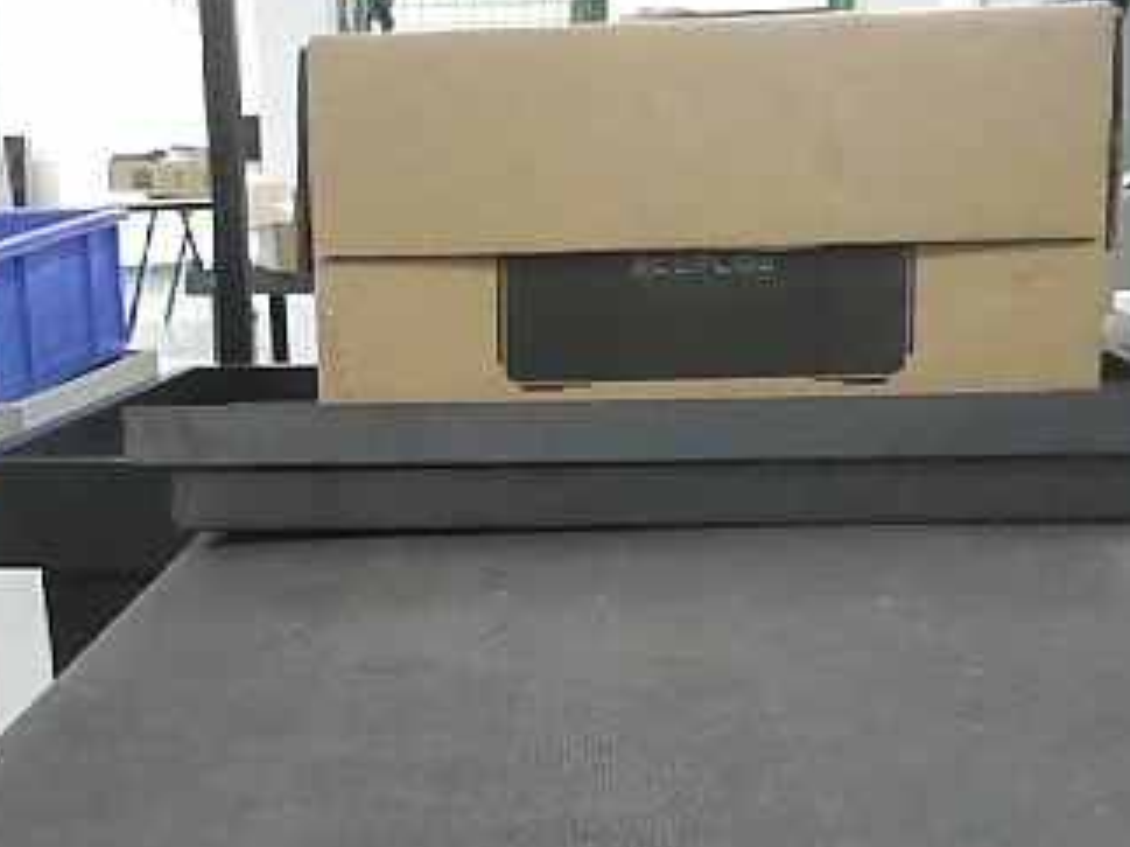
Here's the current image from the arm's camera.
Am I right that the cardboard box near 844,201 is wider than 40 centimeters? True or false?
false
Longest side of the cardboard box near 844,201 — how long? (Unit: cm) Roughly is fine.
46 centimeters
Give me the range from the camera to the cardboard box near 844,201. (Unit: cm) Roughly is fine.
101 centimeters
